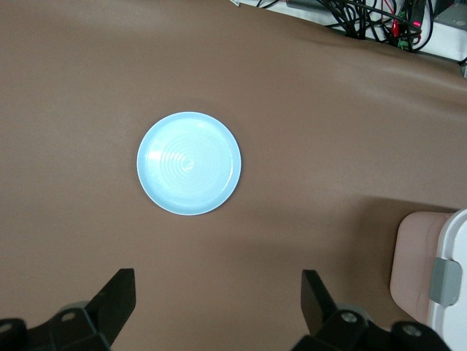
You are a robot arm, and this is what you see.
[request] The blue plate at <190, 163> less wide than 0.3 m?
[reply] Yes.
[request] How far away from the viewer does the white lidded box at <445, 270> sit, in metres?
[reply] 0.408
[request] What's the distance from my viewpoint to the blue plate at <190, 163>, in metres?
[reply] 0.519
